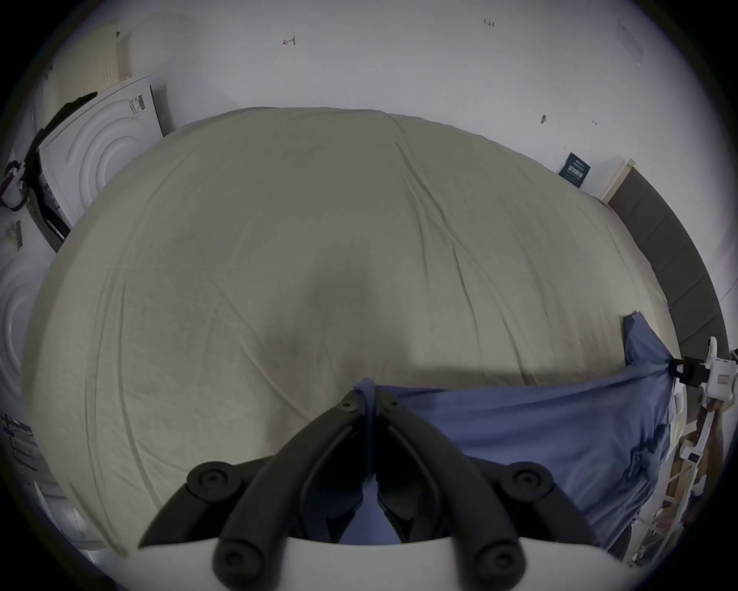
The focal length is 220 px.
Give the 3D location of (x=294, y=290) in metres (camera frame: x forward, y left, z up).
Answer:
(0.184, 0.066, 0.005)

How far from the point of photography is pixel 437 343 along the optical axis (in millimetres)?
176

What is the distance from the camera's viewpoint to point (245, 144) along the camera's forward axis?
0.338 m

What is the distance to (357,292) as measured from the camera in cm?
19.1

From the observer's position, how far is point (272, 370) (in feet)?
0.492

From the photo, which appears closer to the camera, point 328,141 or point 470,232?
point 470,232

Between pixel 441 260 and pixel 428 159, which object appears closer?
pixel 441 260

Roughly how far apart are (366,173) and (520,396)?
329 millimetres

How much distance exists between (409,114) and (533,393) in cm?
89.1

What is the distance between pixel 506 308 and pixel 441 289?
78 mm

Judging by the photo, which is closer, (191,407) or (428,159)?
(191,407)

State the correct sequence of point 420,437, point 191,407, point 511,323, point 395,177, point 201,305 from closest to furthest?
1. point 420,437
2. point 191,407
3. point 201,305
4. point 511,323
5. point 395,177

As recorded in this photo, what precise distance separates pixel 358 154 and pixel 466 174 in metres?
0.201

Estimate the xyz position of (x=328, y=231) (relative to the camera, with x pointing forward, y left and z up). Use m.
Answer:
(0.222, 0.043, 0.069)

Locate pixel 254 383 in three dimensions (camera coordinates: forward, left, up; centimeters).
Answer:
(14.3, 8.7, -6.6)

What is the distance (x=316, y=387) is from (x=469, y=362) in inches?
5.01

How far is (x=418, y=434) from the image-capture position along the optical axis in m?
0.064

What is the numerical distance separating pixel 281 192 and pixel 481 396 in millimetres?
309

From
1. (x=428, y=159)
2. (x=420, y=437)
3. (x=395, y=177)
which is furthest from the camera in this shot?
(x=428, y=159)

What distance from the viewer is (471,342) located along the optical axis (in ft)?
0.590

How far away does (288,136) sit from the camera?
1.173ft

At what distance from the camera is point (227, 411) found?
0.422ft

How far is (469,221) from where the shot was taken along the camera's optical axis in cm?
26.5
